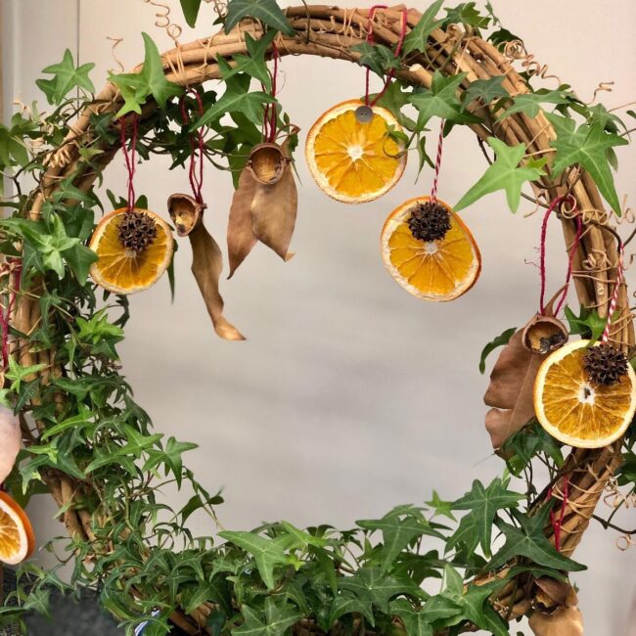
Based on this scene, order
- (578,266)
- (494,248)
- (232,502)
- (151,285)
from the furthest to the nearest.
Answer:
(232,502), (494,248), (151,285), (578,266)

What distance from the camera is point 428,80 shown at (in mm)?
742

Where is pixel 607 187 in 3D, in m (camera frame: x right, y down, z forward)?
(0.24, -0.11, 0.67)

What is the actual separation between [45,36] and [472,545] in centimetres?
97

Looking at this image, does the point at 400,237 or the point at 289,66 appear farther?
the point at 289,66

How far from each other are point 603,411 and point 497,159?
0.81 feet

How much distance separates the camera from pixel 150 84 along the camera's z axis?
81 cm

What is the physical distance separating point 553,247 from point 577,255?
0.31 m

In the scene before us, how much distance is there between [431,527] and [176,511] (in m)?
0.59

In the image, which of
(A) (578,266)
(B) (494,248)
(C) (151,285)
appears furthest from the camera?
(B) (494,248)

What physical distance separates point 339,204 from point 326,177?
37cm

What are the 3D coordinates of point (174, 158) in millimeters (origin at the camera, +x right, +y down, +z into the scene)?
(-164, -183, 929)

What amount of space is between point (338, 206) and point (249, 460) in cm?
41

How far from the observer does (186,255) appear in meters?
1.26

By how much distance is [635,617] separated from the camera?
103cm

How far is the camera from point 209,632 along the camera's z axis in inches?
34.1

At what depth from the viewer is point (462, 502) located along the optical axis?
2.57ft

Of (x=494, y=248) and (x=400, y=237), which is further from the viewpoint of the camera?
(x=494, y=248)

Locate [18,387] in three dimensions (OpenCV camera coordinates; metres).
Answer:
(-0.32, 0.07, 0.86)

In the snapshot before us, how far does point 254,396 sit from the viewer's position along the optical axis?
1233 mm

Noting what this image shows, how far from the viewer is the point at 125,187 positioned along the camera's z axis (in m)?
1.27

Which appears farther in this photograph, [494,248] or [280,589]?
[494,248]

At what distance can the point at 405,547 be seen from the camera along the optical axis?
0.83 m
